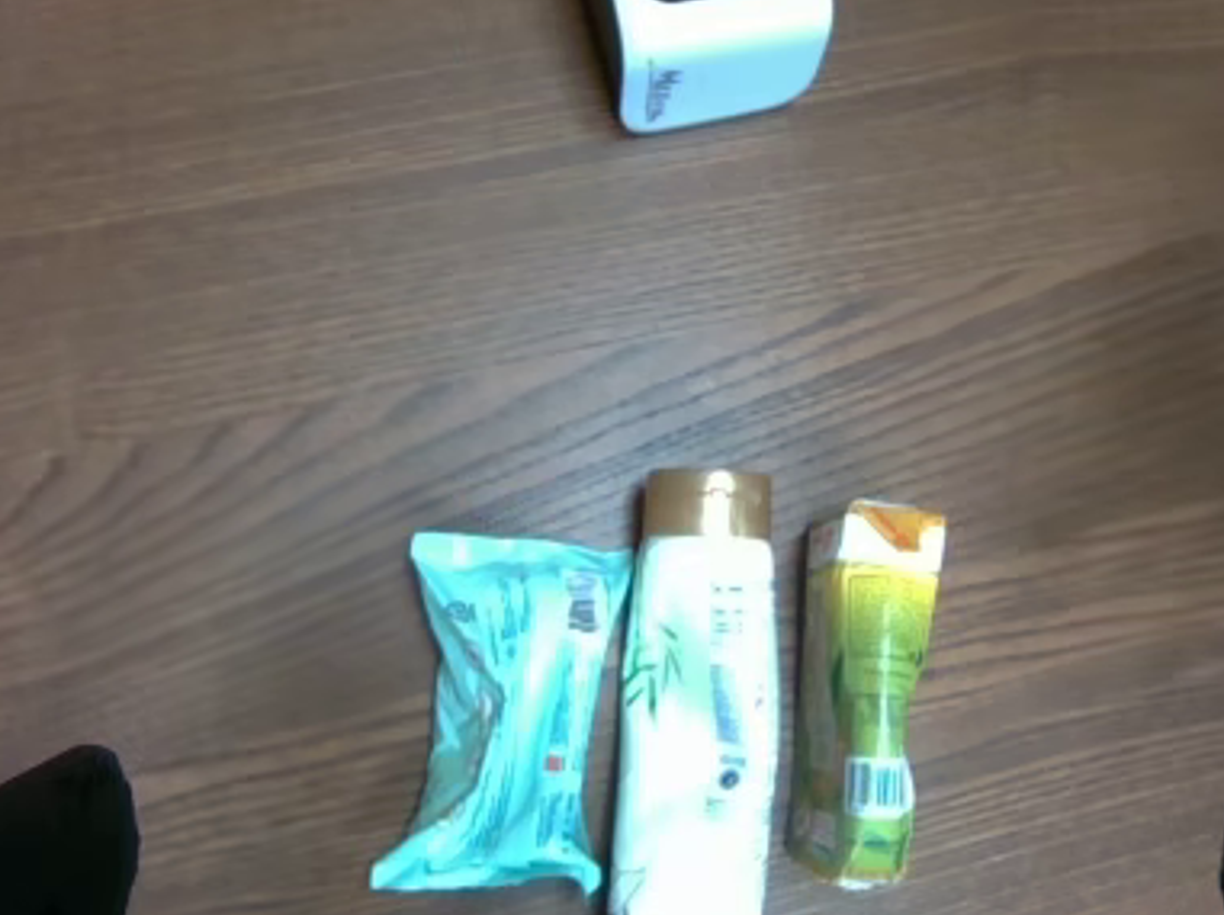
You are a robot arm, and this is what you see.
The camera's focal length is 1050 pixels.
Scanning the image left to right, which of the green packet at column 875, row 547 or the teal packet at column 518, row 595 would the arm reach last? the green packet
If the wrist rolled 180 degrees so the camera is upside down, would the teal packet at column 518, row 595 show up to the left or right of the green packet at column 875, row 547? right
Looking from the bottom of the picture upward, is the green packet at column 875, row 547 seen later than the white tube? yes
